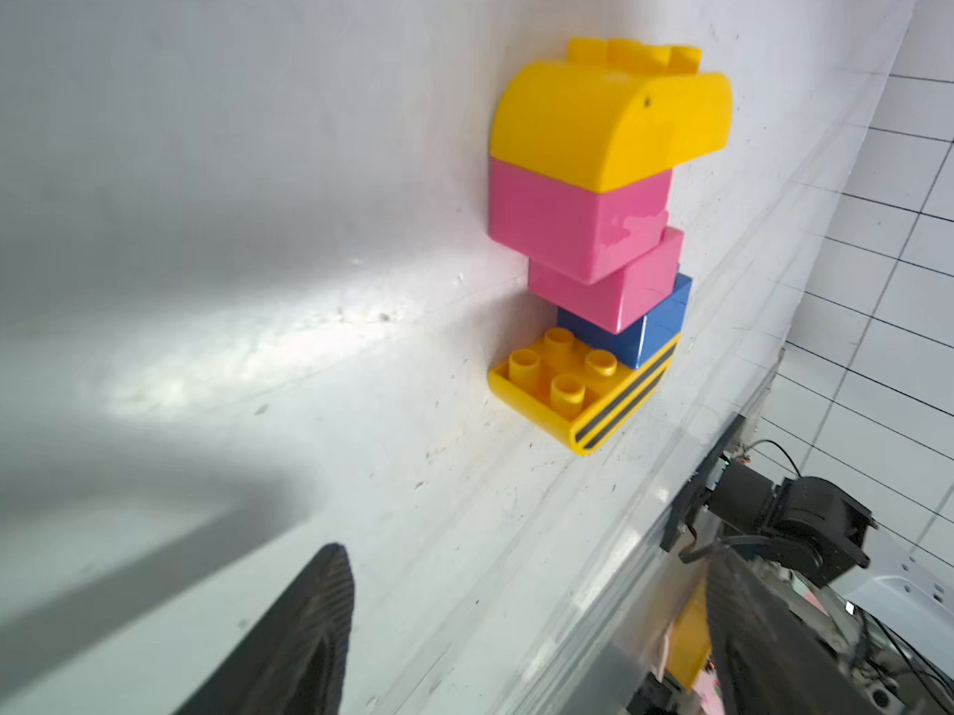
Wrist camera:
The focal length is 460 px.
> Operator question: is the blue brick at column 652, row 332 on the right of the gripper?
yes
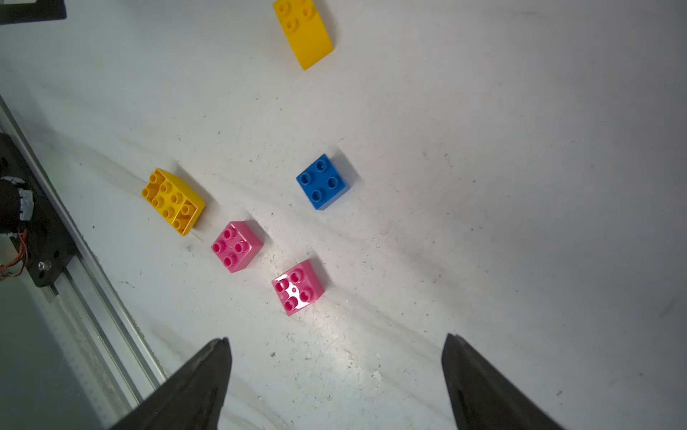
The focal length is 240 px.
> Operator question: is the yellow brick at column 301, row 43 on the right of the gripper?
no
